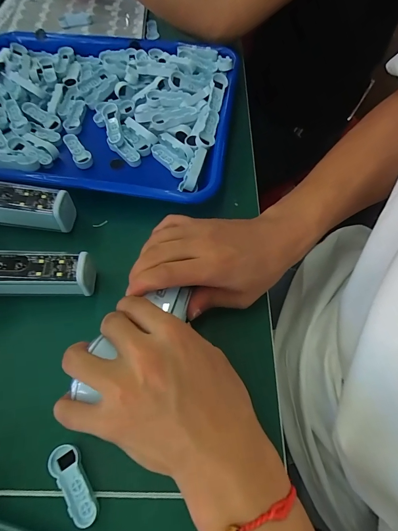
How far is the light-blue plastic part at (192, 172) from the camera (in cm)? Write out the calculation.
Endpoints: (204, 147), (182, 191)
Actual span: about 5.0 cm
Apparent span = sqrt((204 - 182)^2 + (191 - 147)^2) = 49 px
Focal length: about 310 px
Depth = focal length * actual span / apparent span = 310 * 5.0 / 49 = 31.6 cm
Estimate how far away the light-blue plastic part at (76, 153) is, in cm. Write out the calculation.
Endpoints: (68, 133), (88, 168)
Actual span: about 4.4 cm
Apparent span = sqrt((88 - 68)^2 + (168 - 133)^2) = 40 px
Depth = focal length * actual span / apparent span = 310 * 4.4 / 40 = 34.1 cm
